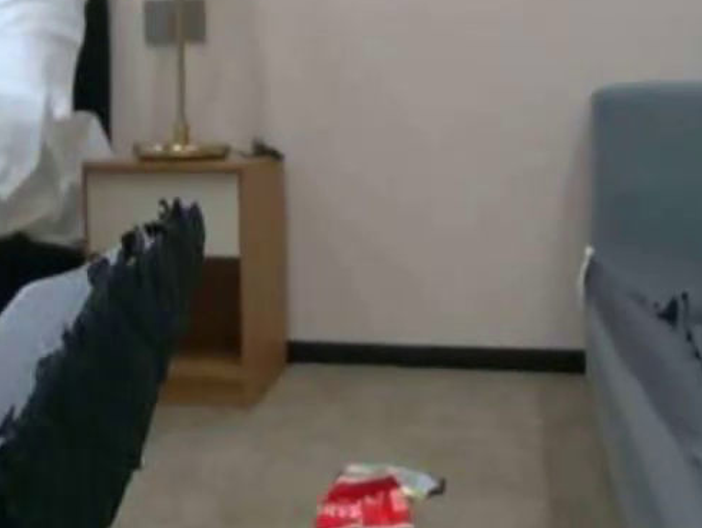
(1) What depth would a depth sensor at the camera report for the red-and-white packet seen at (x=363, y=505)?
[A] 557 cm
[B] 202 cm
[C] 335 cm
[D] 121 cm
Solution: D
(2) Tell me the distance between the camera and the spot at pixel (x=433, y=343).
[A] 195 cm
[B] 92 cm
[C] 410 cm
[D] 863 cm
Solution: A
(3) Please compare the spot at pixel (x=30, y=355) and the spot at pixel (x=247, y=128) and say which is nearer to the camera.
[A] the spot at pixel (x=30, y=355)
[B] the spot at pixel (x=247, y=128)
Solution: A
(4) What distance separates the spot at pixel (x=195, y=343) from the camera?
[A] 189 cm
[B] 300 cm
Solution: A
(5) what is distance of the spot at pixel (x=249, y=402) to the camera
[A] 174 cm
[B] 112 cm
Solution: A
